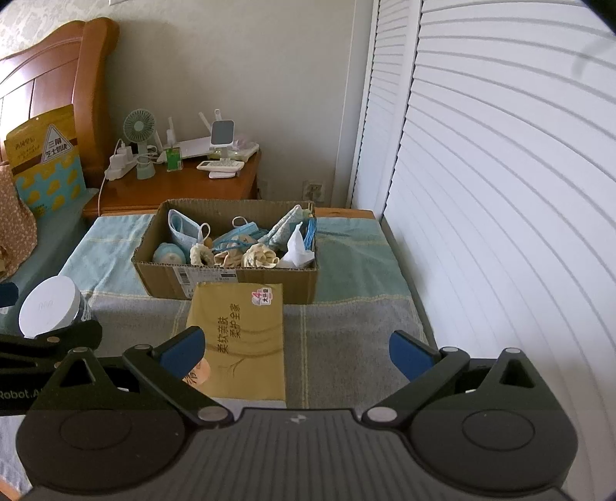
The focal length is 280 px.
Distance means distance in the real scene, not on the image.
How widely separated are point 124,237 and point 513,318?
563 mm

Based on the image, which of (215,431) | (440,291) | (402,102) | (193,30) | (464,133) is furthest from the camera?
(193,30)

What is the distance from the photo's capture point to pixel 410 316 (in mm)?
339

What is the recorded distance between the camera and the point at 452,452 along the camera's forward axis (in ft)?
0.131

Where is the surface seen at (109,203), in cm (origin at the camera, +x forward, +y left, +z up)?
(64.4, 51.1, 16.6)

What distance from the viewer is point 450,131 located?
290 millimetres

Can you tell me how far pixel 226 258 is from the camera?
32.8cm

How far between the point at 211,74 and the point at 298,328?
872mm

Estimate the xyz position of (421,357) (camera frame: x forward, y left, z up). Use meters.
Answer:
(0.099, -0.047, -0.035)

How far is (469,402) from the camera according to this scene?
0.054 m

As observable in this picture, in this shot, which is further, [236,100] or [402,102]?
[236,100]

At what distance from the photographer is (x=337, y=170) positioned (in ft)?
3.291

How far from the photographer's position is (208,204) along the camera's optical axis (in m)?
0.401

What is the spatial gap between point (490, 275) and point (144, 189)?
796mm

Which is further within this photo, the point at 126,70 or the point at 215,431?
the point at 126,70

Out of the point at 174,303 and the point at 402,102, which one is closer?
the point at 174,303

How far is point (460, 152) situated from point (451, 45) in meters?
0.149

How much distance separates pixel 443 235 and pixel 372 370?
18.5 cm

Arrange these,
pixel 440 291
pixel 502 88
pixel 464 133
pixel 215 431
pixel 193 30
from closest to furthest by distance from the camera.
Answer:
pixel 215 431, pixel 502 88, pixel 464 133, pixel 440 291, pixel 193 30

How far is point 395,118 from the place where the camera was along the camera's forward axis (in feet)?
1.478

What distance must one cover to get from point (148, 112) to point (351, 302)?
746 millimetres

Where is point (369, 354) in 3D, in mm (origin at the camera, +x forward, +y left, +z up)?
(296, -77, -98)

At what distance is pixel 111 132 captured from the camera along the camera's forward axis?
0.833 meters
